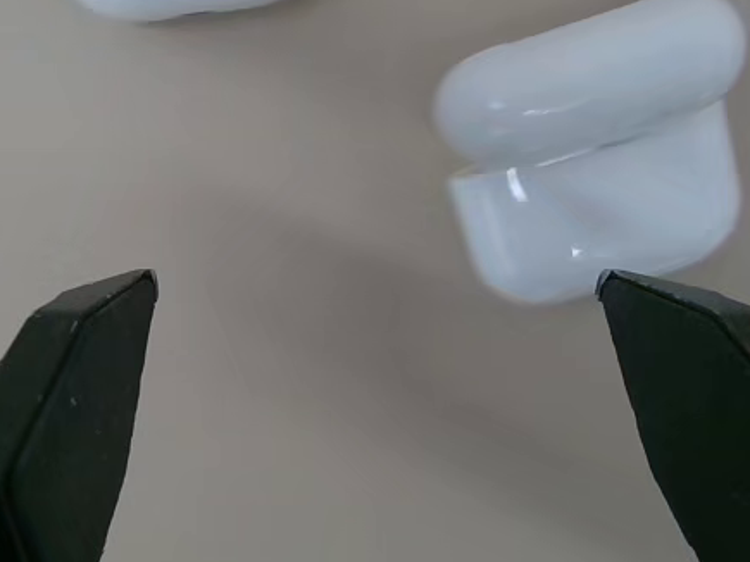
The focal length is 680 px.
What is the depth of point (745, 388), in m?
0.070
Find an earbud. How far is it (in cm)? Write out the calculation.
Position in the image: (587, 123)
Edges: (452, 191), (725, 116)
Size in pixels = √((725 − 452)² + (191 − 116)²) = 283 px
True size ≈ 5.1 cm
Distance from the camera = focal length × true size ÷ size in pixels = 680 × 5.1 ÷ 283 = 12.3 cm
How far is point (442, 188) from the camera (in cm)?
13.8
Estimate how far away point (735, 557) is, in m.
0.071
